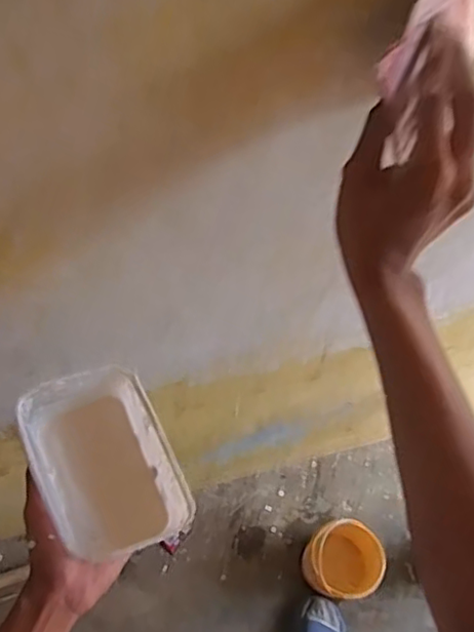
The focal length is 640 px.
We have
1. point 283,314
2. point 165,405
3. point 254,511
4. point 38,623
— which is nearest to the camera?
point 38,623

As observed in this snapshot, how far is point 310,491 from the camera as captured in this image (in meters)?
1.622

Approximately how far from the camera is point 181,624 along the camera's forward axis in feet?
4.803

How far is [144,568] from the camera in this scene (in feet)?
4.862

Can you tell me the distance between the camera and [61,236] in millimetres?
538

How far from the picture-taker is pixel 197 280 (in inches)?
27.06

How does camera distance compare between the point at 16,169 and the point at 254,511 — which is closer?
the point at 16,169

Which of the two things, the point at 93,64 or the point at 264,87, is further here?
the point at 264,87

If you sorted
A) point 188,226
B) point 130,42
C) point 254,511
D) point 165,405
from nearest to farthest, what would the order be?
point 130,42 → point 188,226 → point 165,405 → point 254,511

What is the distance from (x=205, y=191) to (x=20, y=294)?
0.202 m

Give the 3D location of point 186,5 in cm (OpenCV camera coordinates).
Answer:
(-3.1, -18.4, 38.9)

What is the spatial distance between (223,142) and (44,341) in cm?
32.4

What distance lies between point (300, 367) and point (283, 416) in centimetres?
23.4

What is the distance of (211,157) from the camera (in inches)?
20.36

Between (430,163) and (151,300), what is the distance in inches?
13.92

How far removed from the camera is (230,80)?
0.451m

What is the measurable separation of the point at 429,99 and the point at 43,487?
1.402 ft

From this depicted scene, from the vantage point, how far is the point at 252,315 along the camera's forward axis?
2.645ft

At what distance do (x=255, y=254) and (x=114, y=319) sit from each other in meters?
0.171

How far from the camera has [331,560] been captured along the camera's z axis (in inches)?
55.71

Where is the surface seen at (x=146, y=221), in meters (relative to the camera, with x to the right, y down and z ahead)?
(-0.081, -0.083, 0.565)

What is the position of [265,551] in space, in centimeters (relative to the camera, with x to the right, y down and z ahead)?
(6.7, 57.4, 155.3)
